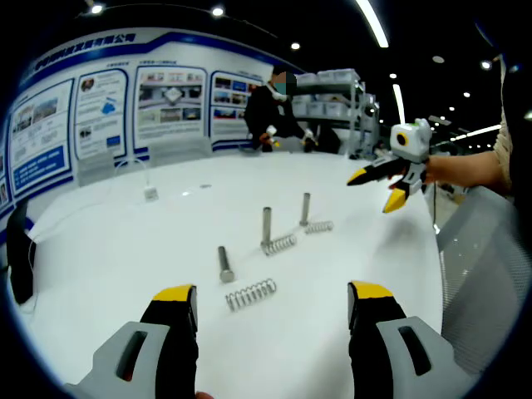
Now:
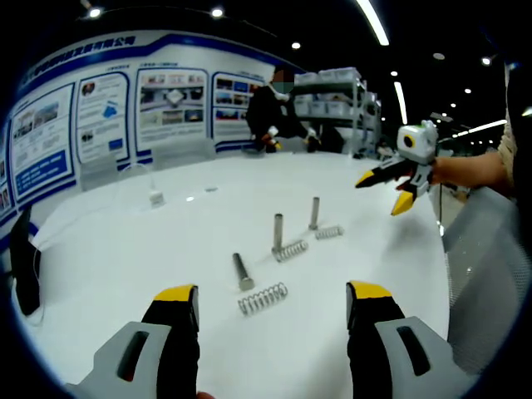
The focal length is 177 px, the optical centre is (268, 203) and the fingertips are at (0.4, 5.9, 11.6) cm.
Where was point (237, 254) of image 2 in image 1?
[222, 248]
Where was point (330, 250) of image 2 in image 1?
[320, 245]
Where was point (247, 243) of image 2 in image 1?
[235, 237]
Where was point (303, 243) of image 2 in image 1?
[292, 237]
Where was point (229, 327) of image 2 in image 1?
[217, 322]
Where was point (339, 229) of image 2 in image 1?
[329, 224]
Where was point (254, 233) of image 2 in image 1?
[244, 227]
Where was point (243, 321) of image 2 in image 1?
[231, 316]
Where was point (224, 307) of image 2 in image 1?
[213, 303]
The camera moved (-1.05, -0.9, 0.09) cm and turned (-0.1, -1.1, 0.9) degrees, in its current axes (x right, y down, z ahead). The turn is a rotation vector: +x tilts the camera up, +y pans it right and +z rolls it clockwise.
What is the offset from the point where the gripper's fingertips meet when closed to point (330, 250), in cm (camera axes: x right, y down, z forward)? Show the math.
Same point in image 1: (320, 245)
Lens distortion: small
With the camera's turn undone = (320, 245) rotated by (0.1, 1.1, -0.9) degrees = (324, 244)
Shift in x = 324 − 330 = -6 px, too small to triangulate
Estimated depth ≈ 24.8 cm
Right of the camera ≈ 9.3 cm
Down from the camera ≈ 7.0 cm
From the fingertips = (right, down, depth) − fingertips = (9.3, 7.0, 24.8) − (0.4, 5.9, 11.6) = (8.9, 1.1, 13.2) cm
Would the fingertips close on that exact spot? no
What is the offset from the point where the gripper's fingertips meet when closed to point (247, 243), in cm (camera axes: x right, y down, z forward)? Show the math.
Same point in image 1: (235, 237)
Lens distortion: small
With the camera's turn undone = (235, 237) rotated by (0.1, 1.1, -0.9) degrees = (239, 237)
Shift in x = 239 − 247 = -8 px, too small to triangulate
Estimated depth ≈ 26.7 cm
Right of the camera = (x − centre x) × depth / focal length = (247 − 268) × 26.7 / 177 = -3.2 cm
Down from the camera = (y − centre y) × depth / focal length = (243 − 203) × 26.7 / 177 = 6.0 cm
From the fingertips = (right, down, depth) − fingertips = (-3.2, 6.0, 26.7) − (0.4, 5.9, 11.6) = (-3.6, 0.1, 15.1) cm
Would the fingertips close on that exact spot? no
